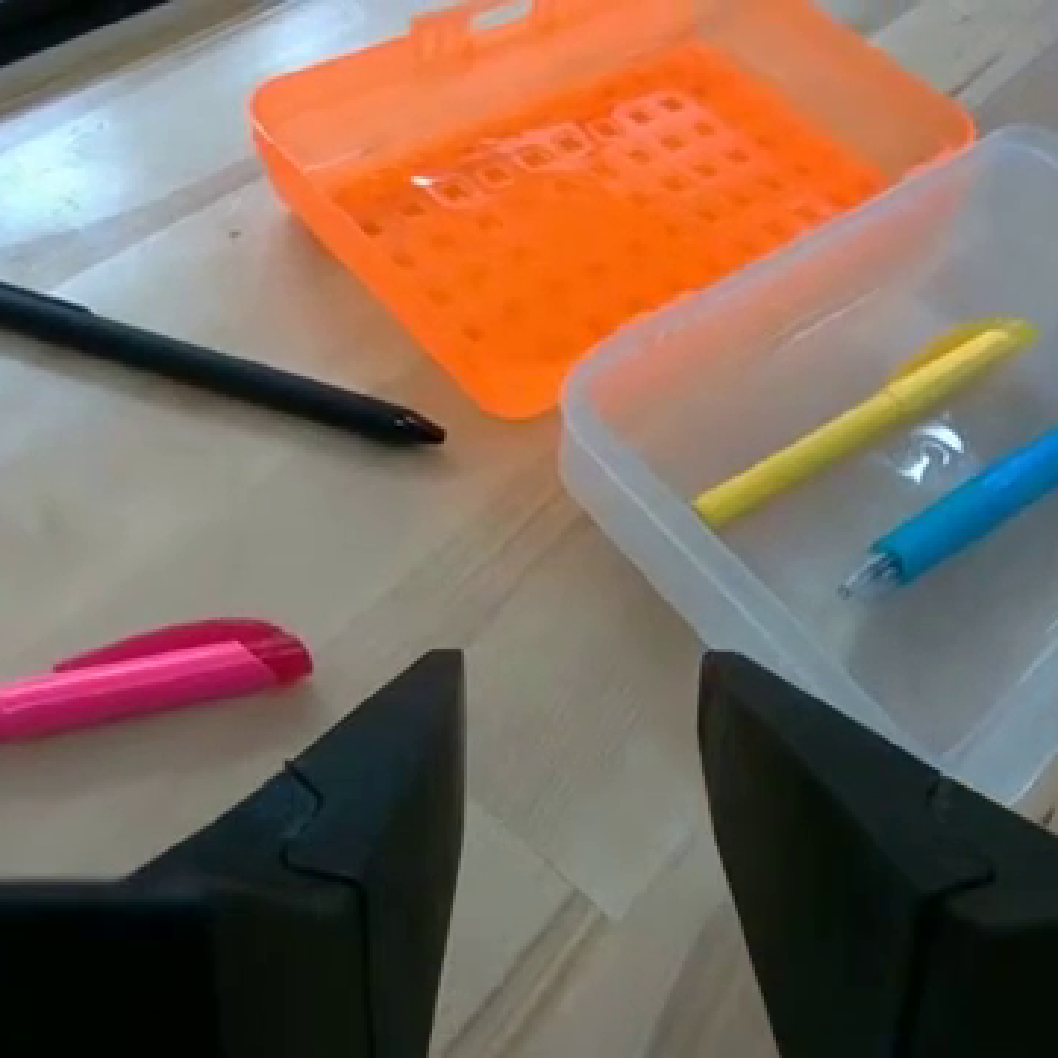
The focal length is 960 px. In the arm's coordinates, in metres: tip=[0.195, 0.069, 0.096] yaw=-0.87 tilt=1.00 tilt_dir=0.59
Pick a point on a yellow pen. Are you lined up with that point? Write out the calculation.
Yellow pen: pixel (988, 339)
Where the gripper would land, going straight down: (479, 930)
Error right in the image: about 0.151 m
Error up in the image: about 0.173 m
Image right, in the arm's axes = (cos(yaw), sin(yaw)) = (cos(-0.87), sin(-0.87)) = (0.645, -0.764)
Image up, in the arm's axes = (-sin(yaw), cos(yaw)) = (0.764, 0.645)
Move = error right * image right + error up * image up = 0.151 * (0.645, -0.764) + 0.173 * (0.764, 0.645) = (0.230, -0.004) m
New position = tip + move = (0.195, 0.069) + (0.230, -0.004) = (0.425, 0.065) m
Length of the move = sqrt(0.230^2 + (-0.004)^2) = 0.230 m
Lined up (within 0.02 m)? 0.230 >= 0.02, so no
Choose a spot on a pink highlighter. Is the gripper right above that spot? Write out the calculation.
Pink highlighter: pixel (171, 665)
Where the gripper would land, going straight down: (479, 930)
Error right in the image: about -0.068 m
Error up in the image: about 0.048 m
Image right, in the arm's axes = (cos(yaw), sin(yaw)) = (cos(-0.87), sin(-0.87)) = (0.645, -0.764)
Image up, in the arm's axes = (-sin(yaw), cos(yaw)) = (0.764, 0.645)
Move = error right * image right + error up * image up = -0.068 * (0.645, -0.764) + 0.048 * (0.764, 0.645) = (-0.007, 0.083) m
New position = tip + move = (0.195, 0.069) + (-0.007, 0.083) = (0.188, 0.152) m
Length of the move = sqrt((-0.007)^2 + 0.083^2) = 0.083 m
Lined up (within 0.02 m)? 0.083 >= 0.02, so no
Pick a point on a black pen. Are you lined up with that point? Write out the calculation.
Black pen: pixel (10, 307)
Where the gripper would land, going straight down: (479, 930)
Error right in the image: about -0.130 m
Error up in the image: about 0.147 m
Image right, in the arm's axes = (cos(yaw), sin(yaw)) = (cos(-0.87), sin(-0.87)) = (0.645, -0.764)
Image up, in the arm's axes = (-sin(yaw), cos(yaw)) = (0.764, 0.645)
Move = error right * image right + error up * image up = -0.130 * (0.645, -0.764) + 0.147 * (0.764, 0.645) = (0.028, 0.194) m
New position = tip + move = (0.195, 0.069) + (0.028, 0.194) = (0.223, 0.263) m
Length of the move = sqrt(0.028^2 + 0.194^2) = 0.196 m
Lined up (within 0.02 m)? 0.196 >= 0.02, so no
